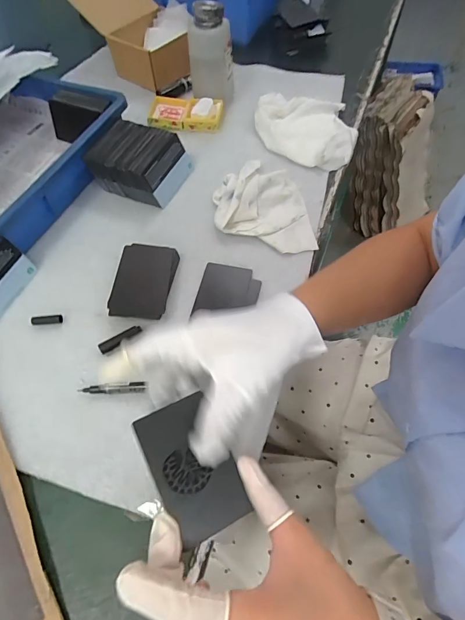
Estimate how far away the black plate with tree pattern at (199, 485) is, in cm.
24.2
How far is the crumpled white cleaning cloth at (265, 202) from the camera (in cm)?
45.1
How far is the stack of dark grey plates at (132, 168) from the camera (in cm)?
47.4
